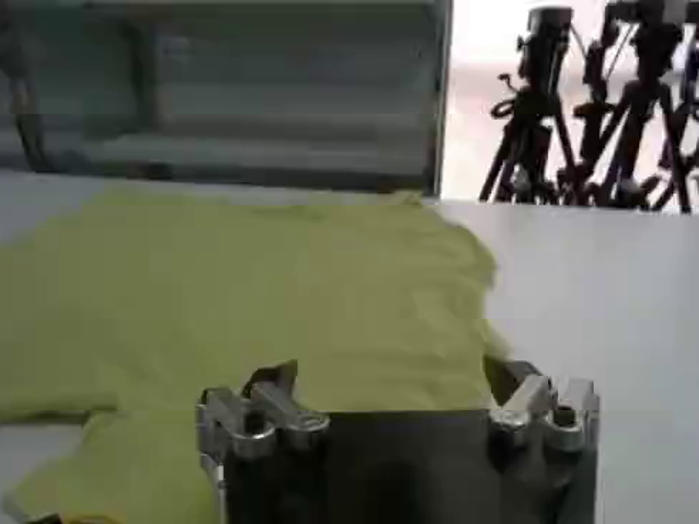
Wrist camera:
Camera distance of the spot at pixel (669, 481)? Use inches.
7.9 inches.
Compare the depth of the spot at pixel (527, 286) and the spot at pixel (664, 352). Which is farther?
The spot at pixel (527, 286).
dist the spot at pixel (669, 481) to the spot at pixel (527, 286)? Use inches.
7.3 inches.
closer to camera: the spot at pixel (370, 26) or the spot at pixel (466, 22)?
The spot at pixel (370, 26).
